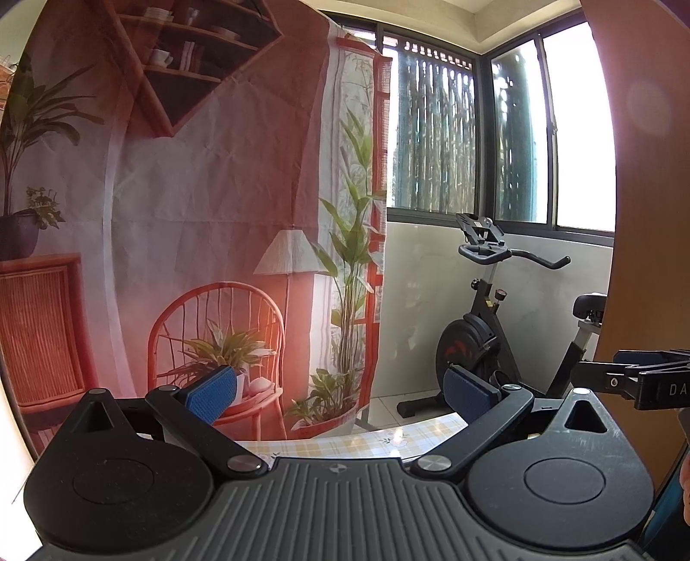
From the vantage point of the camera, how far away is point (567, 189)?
1285mm

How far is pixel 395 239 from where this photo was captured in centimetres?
164.0

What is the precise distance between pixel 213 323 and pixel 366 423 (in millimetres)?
932

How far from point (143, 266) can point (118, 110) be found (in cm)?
33.8

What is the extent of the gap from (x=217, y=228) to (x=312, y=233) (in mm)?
313

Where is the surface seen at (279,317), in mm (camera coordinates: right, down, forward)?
(-166, 68, 898)

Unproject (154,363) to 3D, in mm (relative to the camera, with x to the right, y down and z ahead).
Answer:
(-416, 158, 632)

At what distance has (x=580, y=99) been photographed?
41.46 inches

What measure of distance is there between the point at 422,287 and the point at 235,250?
3.965ft

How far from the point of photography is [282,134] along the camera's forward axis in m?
0.789

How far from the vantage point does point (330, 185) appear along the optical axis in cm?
96.0

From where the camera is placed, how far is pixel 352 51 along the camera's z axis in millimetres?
920

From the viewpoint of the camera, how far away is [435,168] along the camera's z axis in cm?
179.4

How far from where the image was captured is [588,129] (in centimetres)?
106.8

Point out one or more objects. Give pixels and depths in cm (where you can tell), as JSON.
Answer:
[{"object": "exercise bike", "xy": [497, 327], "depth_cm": 128.8}, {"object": "wooden panel", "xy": [638, 173]}, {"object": "yellow checked cloth", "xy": [345, 435]}, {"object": "printed room backdrop", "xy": [207, 207], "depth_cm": 67.1}]

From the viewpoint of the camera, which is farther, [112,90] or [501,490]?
[112,90]

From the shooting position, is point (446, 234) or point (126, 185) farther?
point (446, 234)

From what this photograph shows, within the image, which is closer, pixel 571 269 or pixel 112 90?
pixel 112 90
